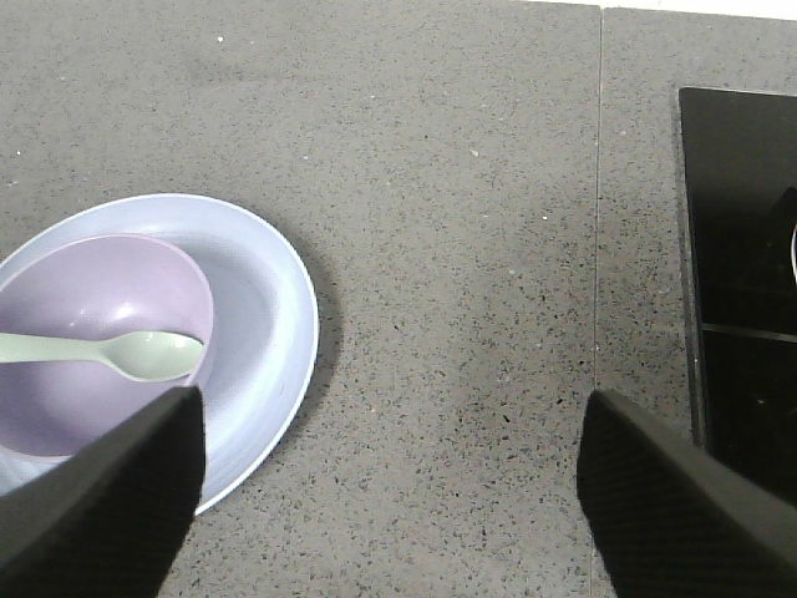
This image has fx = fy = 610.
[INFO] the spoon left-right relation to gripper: left
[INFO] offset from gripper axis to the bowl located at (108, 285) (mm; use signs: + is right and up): (-185, -75)
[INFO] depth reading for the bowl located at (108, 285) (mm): 398
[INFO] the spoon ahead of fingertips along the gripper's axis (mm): 225
